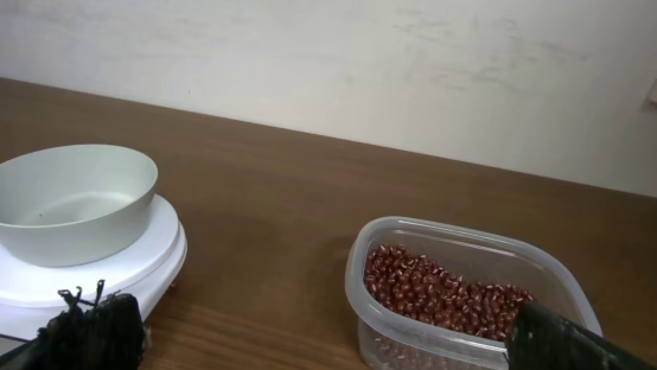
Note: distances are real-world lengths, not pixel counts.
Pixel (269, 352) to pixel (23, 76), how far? 72.9 centimeters.
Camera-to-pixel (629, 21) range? 48.1 centimeters.
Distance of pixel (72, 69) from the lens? 66.6 centimeters.
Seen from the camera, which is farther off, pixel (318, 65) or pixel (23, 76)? Pixel (23, 76).
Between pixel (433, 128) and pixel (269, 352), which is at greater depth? Pixel (433, 128).
